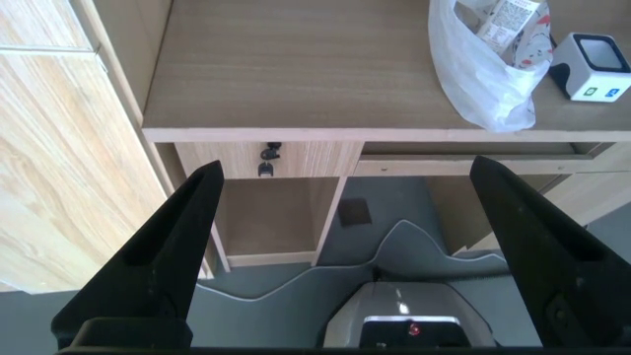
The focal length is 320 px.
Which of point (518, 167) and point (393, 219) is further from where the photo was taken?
point (393, 219)

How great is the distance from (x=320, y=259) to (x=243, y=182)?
14.76 inches

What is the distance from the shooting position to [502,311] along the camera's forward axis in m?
1.09

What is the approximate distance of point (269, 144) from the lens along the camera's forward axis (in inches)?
19.35

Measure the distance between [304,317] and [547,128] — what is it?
2.657ft

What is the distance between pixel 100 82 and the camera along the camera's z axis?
1.184ft

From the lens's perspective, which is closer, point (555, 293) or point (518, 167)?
point (555, 293)

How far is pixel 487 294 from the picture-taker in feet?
3.65

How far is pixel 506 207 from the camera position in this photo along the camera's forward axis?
107 mm

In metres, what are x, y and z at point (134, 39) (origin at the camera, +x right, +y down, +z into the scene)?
(-0.229, -0.183, 0.412)

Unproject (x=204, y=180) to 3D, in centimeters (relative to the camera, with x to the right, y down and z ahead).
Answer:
(-3.9, -0.1, 11.5)

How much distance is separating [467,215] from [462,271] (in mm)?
231

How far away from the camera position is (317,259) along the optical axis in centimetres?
110.6

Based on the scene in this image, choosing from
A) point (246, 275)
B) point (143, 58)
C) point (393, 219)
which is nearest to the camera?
point (143, 58)

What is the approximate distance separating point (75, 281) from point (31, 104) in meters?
0.68

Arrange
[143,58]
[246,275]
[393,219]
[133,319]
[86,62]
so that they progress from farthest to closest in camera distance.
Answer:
1. [393,219]
2. [246,275]
3. [143,58]
4. [86,62]
5. [133,319]

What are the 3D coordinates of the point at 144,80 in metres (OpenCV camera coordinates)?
(-0.235, -0.142, 0.447)

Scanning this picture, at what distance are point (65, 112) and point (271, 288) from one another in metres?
0.79

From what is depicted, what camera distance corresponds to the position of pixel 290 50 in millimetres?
556

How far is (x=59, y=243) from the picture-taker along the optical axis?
2.197 feet

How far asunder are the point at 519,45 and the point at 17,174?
83.6 centimetres

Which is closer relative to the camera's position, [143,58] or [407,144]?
[143,58]

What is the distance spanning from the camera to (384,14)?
2.169 feet
